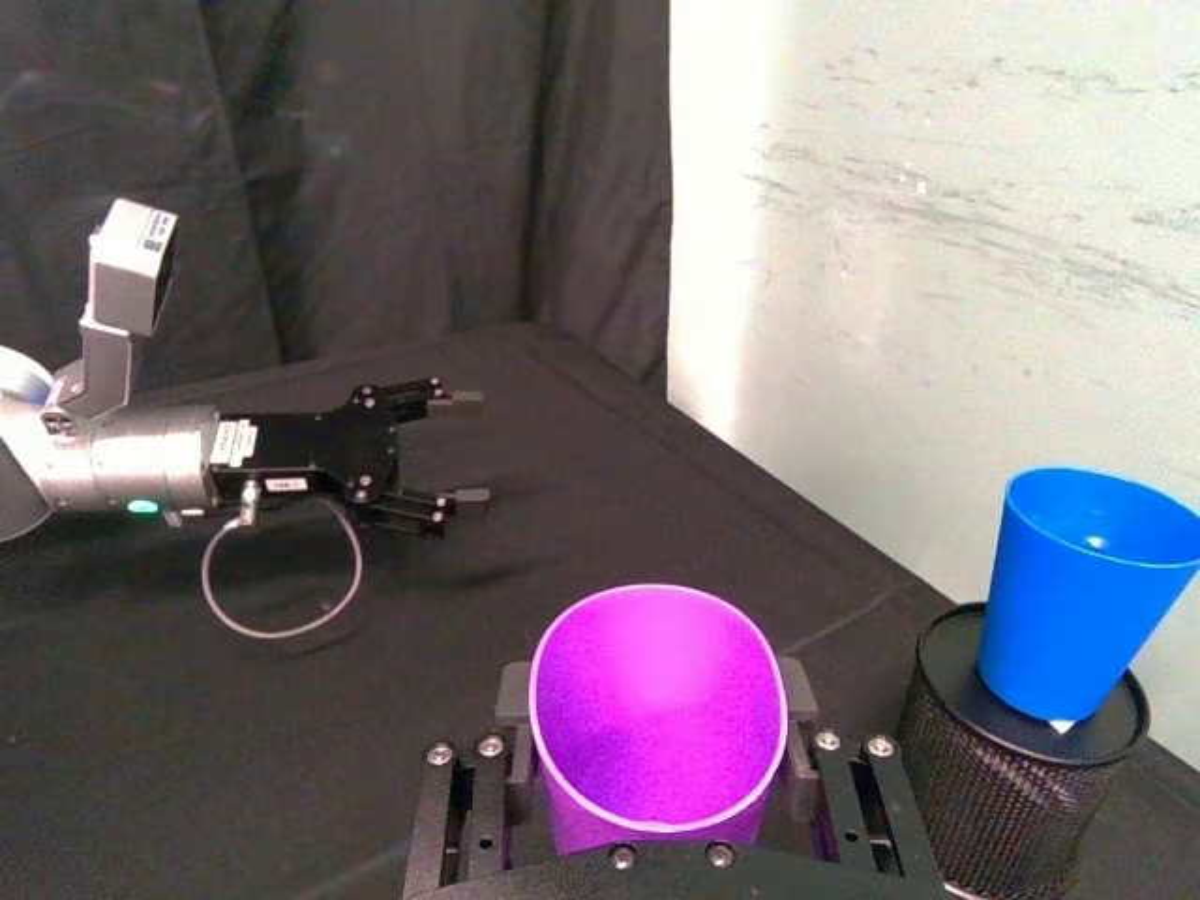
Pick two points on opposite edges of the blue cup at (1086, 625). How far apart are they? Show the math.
Physical size ≈ 9.3 cm
Endpoints: (1070, 720), (1111, 478)
Size in the image = √((1111 − 1070)² + (720 − 478)²) = 245 px
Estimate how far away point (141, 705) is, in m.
0.403
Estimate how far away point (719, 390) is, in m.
1.154
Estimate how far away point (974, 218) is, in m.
0.693
